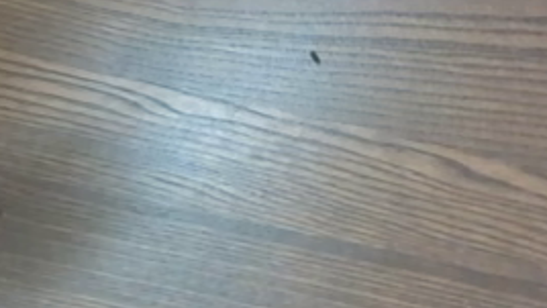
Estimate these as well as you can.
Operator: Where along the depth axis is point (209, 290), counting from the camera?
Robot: I'd estimate 0.416 meters.
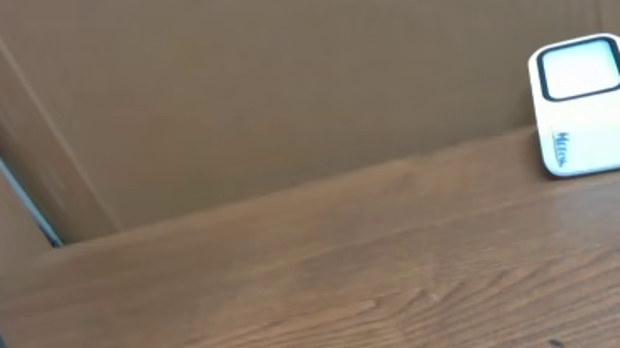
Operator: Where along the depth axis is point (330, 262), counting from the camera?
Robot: I'd estimate 0.473 meters.
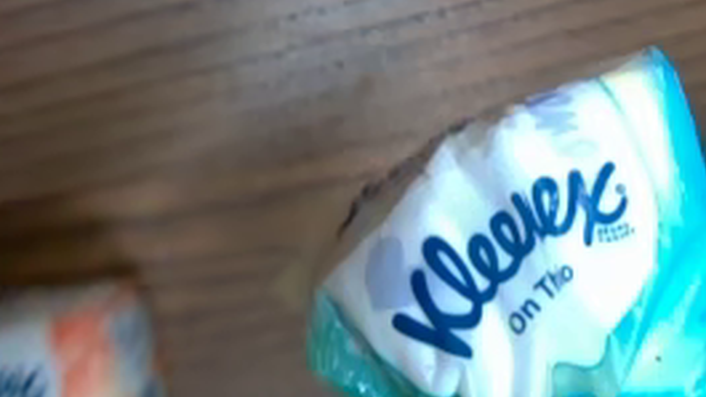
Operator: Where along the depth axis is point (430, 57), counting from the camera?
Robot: I'd estimate 0.204 meters.
